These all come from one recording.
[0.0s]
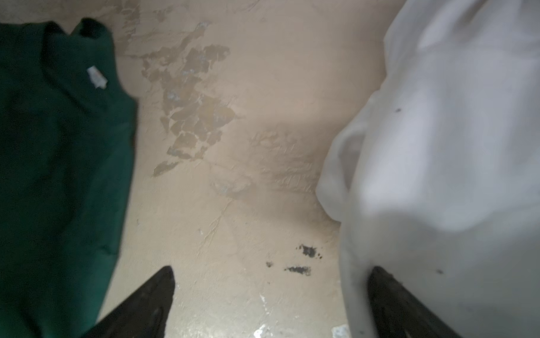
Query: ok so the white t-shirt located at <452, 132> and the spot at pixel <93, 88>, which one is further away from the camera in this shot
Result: spot at pixel <93, 88>
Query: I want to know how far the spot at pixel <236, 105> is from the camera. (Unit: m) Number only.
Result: 0.234
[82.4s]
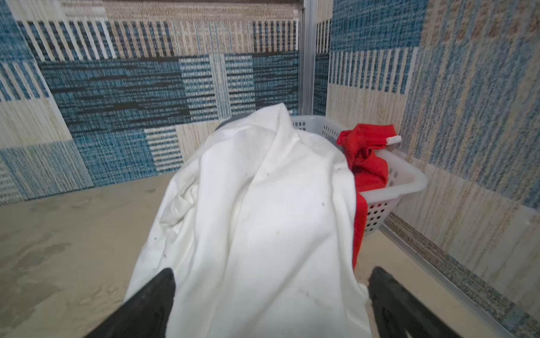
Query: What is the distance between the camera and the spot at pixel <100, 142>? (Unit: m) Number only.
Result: 0.467
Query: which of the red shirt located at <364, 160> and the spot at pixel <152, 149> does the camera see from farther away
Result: spot at pixel <152, 149>
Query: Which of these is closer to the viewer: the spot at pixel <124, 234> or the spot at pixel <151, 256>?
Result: spot at pixel <151, 256>
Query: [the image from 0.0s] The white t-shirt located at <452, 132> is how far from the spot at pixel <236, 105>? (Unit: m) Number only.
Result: 0.195
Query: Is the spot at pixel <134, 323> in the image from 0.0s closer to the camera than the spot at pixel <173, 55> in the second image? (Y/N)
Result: Y
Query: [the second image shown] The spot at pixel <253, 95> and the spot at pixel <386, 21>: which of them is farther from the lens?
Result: spot at pixel <253, 95>
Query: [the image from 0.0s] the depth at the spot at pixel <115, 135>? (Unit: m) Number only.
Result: 0.253
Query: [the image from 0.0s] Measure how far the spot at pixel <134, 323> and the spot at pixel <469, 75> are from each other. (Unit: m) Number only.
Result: 0.173
